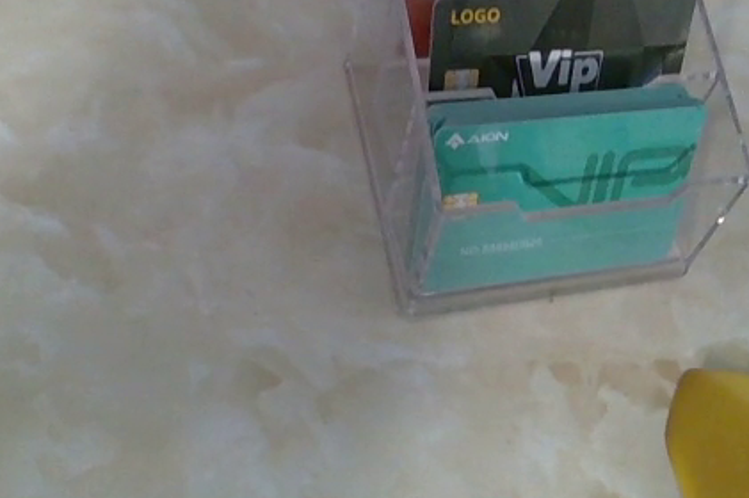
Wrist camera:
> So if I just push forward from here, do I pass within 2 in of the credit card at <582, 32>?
no
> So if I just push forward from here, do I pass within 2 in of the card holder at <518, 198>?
no
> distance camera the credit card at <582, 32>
I'd say 8.4 in.
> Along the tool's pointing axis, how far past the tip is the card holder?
Around 4.3 in forward.
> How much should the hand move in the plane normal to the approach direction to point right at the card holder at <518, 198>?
Move 2.3 in right and 1.3 in down.
